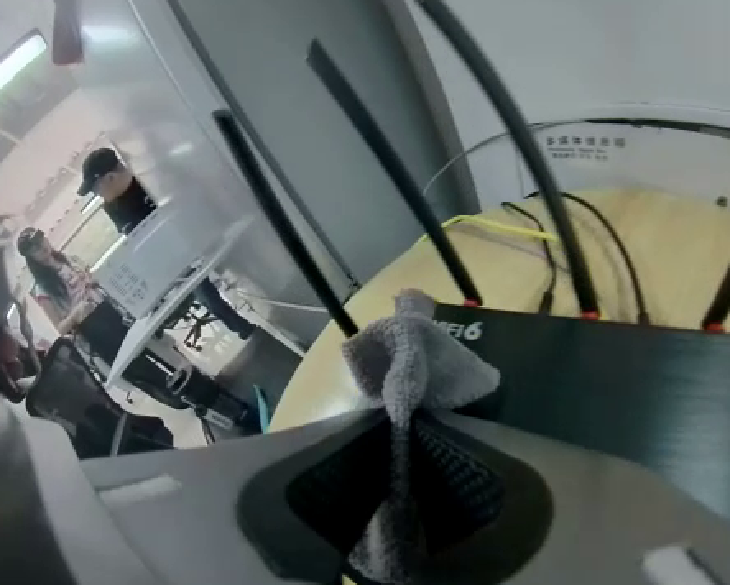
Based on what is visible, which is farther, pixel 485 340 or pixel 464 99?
pixel 464 99

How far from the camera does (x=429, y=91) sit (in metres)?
0.487

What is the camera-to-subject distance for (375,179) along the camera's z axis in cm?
43.5

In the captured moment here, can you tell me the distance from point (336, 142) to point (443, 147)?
0.370 meters

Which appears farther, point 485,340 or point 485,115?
point 485,115

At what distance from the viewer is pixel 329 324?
0.993 ft

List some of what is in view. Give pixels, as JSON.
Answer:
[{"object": "cables", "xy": [526, 229]}]

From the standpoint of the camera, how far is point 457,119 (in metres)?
0.334

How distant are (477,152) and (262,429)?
0.741 meters

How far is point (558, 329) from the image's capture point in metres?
0.115

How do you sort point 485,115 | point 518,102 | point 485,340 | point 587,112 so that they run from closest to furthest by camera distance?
point 485,340 < point 587,112 < point 518,102 < point 485,115

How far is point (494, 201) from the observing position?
40.1 centimetres

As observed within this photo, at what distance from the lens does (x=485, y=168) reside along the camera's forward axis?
36.5 cm

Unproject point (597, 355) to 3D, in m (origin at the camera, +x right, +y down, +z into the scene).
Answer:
(0.117, 0.033, 0.093)

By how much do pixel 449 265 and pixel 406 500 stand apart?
13.7cm

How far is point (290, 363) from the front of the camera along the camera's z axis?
2.177 feet

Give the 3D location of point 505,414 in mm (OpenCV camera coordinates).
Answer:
(68, 61, 103)

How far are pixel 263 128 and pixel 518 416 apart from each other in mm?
375
